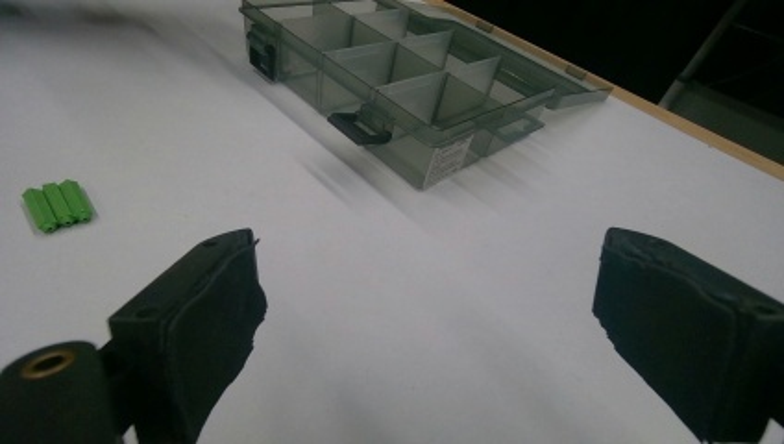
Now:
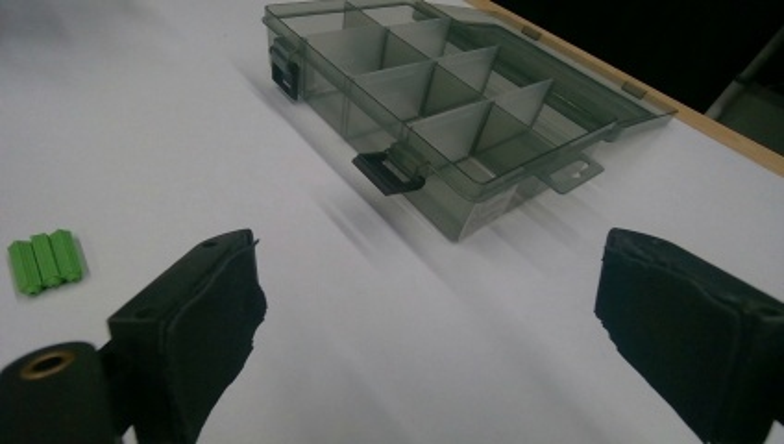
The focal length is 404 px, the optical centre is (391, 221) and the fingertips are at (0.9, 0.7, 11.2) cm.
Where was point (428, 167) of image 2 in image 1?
[393, 123]
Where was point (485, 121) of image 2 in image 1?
[443, 89]
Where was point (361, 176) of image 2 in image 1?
[335, 135]
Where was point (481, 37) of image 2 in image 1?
[438, 28]
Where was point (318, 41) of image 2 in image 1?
[292, 25]
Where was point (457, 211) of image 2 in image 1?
[421, 164]
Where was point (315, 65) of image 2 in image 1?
[290, 45]
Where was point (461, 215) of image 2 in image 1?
[424, 166]
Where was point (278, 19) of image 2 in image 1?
[255, 8]
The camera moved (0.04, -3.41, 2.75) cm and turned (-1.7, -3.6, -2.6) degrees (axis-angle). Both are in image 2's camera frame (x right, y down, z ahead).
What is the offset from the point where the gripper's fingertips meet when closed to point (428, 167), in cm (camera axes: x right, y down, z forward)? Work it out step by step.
In image 1: (393, 123)
Lens distortion: small
Corrected for the turn = (393, 123) rotated by (1.7, 3.6, 2.6) degrees = (423, 111)
Disparity in y = 111 - 167 = -56 px
Pixels from centre = 111 - 221 = -110 px
Depth = (focal length * move down - pixels from centre * move ahead) / disparity = (404 * (-3.41) - (-110) * 2.75) / (-56) = (-1377.64 - (-302.5)) / (-56) = -1075.14 / (-56) = 19.2 cm
Right of the camera = (x - centre x) * depth / focal length = (428 - 391) * 19.2 / 404 = 1.8 cm
Down from the camera = (y - centre y) * depth / focal length = (167 - 221) * 19.2 / 404 = -2.6 cm
From the fingertips = (right, down, depth) - fingertips = (1.8, -2.6, 19.2) - (0.9, 0.7, 11.2) = (0.9, -3.3, 8.0) cm
Between the fingers? no
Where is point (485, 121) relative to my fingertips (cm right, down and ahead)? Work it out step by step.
In image 1: (443, 89)
Lens distortion: small
Corrected for the turn = (443, 89) rotated by (1.7, 3.6, 2.6) degrees = (476, 77)
Disparity in y = 77 - 121 = -44 px
Pixels from centre = 77 - 221 = -144 px
Depth = (focal length * move down - pixels from centre * move ahead) / disparity = (404 * (-3.41) - (-144) * 2.75) / (-44) = (-1377.64 - (-396)) / (-44) = -981.64 / (-44) = 22.3 cm
Right of the camera = (x - centre x) * depth / focal length = (485 - 391) * 22.3 / 404 = 5.2 cm
Down from the camera = (y - centre y) * depth / focal length = (121 - 221) * 22.3 / 404 = -5.5 cm
From the fingertips = (right, down, depth) - fingertips = (5.2, -5.5, 22.3) - (0.9, 0.7, 11.2) = (4.3, -6.2, 11.1) cm
Between the fingers? no
